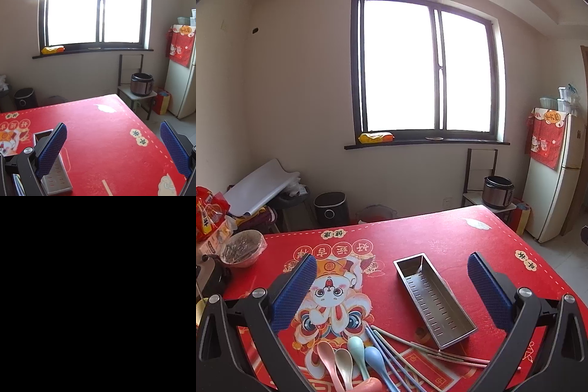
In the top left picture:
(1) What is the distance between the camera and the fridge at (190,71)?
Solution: Around 127.5 centimeters.
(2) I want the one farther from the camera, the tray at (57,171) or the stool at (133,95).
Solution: The stool.
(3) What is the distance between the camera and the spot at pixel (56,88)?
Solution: Around 143.5 centimeters.
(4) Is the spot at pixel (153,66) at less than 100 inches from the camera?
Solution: Yes.
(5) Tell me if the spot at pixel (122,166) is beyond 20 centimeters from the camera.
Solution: Yes.
